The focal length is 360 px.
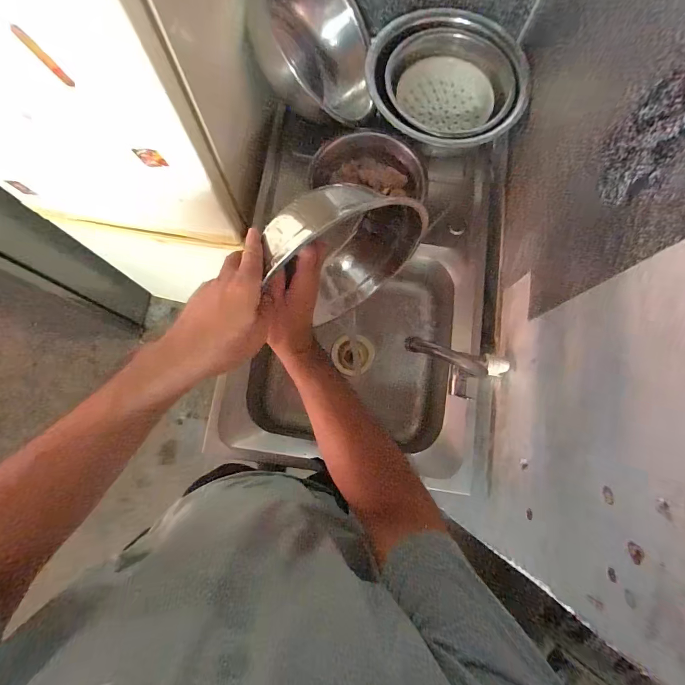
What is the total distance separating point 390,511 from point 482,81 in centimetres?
101.0

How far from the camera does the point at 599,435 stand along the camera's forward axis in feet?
1.354

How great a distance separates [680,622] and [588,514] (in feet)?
0.400

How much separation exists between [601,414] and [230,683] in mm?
428

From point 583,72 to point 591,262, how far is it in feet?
1.113

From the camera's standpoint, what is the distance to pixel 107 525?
1322mm

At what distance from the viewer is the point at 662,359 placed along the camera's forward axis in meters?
0.345

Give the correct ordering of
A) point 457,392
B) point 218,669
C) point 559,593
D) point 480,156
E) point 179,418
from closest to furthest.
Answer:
point 218,669 < point 559,593 < point 457,392 < point 480,156 < point 179,418

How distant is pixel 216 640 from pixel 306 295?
306mm

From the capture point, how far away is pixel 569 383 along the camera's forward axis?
0.482m

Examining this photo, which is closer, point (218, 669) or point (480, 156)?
point (218, 669)

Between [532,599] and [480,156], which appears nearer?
[532,599]

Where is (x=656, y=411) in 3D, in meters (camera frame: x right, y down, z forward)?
(0.299, 0.066, 0.345)

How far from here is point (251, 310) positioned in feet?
1.045

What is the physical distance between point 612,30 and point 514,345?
1.546 feet

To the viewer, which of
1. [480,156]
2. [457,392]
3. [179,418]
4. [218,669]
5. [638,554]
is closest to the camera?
[218,669]

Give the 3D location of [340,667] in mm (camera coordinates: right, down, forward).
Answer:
(-1, 206, 228)

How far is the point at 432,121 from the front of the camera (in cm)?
85.7

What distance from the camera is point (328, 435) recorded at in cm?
43.0

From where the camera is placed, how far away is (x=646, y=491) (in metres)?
0.340

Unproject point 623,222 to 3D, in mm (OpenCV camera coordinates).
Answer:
(330, -141, 423)

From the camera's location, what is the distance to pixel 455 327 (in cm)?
77.5

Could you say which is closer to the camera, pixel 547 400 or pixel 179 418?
pixel 547 400
